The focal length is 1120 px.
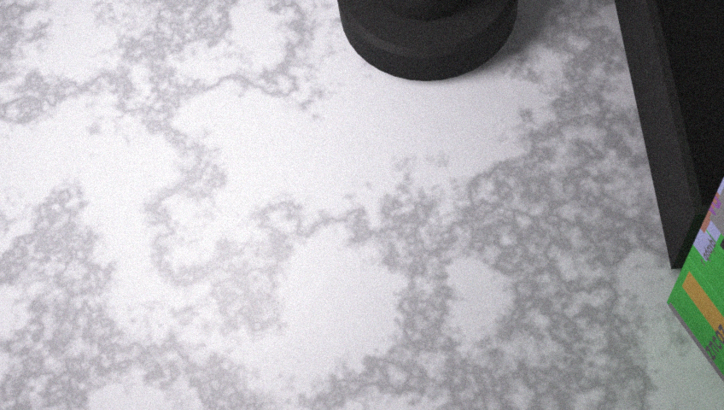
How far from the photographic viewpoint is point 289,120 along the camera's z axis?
71.4 cm

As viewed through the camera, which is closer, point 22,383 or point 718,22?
point 22,383

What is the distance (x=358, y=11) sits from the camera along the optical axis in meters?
0.70

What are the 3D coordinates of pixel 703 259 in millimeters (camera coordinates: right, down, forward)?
(171, 27, 561)

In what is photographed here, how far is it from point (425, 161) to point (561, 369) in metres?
0.15

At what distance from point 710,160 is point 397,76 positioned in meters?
0.20

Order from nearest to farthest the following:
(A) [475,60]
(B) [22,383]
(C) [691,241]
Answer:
(C) [691,241], (B) [22,383], (A) [475,60]

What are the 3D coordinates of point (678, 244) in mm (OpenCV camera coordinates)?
(177, 22, 625)

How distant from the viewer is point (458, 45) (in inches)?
27.06

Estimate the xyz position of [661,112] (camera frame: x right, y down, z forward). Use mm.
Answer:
(170, -53, 633)

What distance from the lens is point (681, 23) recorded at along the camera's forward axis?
717mm

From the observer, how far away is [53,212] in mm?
700

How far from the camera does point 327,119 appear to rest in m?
0.71

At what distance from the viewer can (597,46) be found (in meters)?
0.72

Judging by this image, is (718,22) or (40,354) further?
(718,22)

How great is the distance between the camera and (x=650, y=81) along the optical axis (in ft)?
2.14

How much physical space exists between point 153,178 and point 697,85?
1.135 ft

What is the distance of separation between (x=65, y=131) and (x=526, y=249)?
0.31m

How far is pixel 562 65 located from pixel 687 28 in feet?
0.28

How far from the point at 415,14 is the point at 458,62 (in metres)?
0.04

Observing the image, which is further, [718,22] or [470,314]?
[718,22]

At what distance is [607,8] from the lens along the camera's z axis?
73.0 centimetres

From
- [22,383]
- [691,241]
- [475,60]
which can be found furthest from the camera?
[475,60]
